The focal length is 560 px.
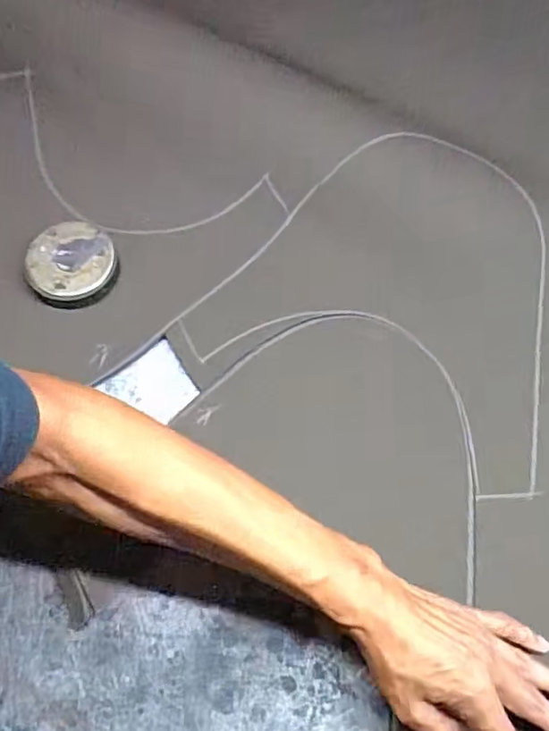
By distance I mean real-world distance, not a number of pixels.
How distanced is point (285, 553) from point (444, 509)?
21.4cm

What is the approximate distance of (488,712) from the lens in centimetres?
34.6

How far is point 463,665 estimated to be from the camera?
1.151ft

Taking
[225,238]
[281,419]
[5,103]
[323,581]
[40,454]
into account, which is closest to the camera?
[40,454]

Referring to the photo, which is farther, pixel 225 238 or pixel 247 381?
pixel 225 238

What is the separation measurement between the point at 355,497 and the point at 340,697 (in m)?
0.163

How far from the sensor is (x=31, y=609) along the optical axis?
414 mm

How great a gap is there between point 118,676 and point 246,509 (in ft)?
0.577

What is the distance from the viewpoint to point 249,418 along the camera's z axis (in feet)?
1.529

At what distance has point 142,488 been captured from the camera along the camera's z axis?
1.047 feet

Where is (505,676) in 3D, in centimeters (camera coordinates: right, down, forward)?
(14.8, 19.9, 36.0)

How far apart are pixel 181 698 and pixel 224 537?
154 millimetres

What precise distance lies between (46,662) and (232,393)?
23.7cm

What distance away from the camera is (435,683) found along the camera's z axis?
0.346 metres

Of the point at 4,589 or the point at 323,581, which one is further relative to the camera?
the point at 4,589

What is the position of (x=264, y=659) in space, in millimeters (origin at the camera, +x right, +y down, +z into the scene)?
(-7, 213, 407)

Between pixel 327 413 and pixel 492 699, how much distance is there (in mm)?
224

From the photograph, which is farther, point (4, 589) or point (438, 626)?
point (4, 589)

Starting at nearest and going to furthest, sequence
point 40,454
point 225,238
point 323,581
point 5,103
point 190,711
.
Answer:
point 40,454, point 323,581, point 190,711, point 5,103, point 225,238

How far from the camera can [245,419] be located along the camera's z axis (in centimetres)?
46.7

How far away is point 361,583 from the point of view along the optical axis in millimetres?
357

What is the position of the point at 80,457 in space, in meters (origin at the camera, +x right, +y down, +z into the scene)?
(-0.106, 0.050, 0.307)

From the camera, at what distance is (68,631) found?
40.9 centimetres
